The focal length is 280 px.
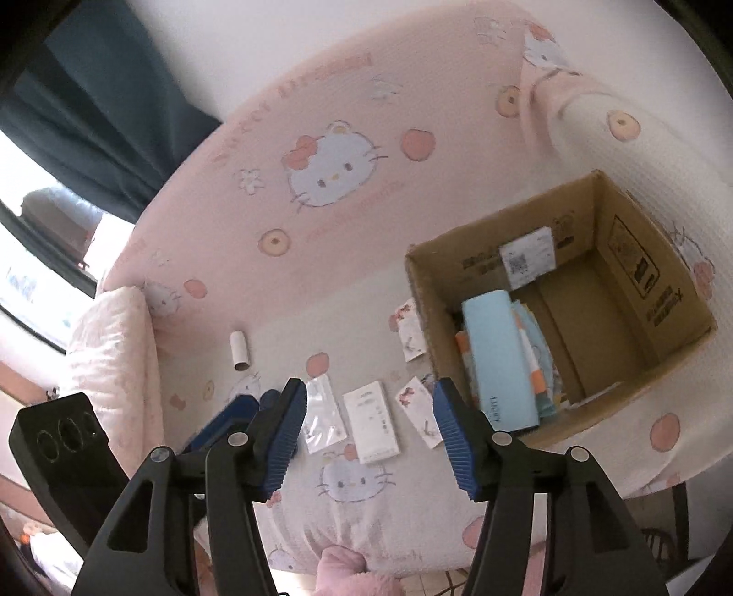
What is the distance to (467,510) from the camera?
304mm

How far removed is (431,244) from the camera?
0.312m

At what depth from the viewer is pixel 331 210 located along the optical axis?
0.530m

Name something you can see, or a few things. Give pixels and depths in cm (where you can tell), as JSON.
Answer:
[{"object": "white box", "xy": [372, 422], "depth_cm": 43.5}, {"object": "light blue box", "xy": [499, 358], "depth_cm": 25.8}, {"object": "clear plastic packet", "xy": [322, 415]}, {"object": "white tube", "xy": [239, 350], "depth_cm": 63.5}, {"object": "pink cushion", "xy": [110, 348]}, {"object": "pink fluffy sleeve", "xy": [348, 573]}]

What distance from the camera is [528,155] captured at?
1.346 ft

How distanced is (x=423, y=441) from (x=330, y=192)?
1.523ft

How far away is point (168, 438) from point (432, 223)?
911 millimetres

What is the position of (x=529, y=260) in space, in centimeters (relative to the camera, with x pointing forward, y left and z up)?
(32.7, -21.3, 6.5)

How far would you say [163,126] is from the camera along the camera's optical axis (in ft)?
1.223

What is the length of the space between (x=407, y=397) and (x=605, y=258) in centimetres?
37.2

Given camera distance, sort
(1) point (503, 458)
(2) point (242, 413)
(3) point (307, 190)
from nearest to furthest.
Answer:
(1) point (503, 458) → (2) point (242, 413) → (3) point (307, 190)

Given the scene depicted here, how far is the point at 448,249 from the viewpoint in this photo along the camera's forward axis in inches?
12.48

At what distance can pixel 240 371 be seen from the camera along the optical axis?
64.8cm

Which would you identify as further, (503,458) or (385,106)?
(385,106)

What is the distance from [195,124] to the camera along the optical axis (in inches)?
15.62

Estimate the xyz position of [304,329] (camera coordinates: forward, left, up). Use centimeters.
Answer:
(60.7, 14.1, -4.5)

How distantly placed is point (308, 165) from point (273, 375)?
0.443 metres

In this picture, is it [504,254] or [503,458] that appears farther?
[504,254]
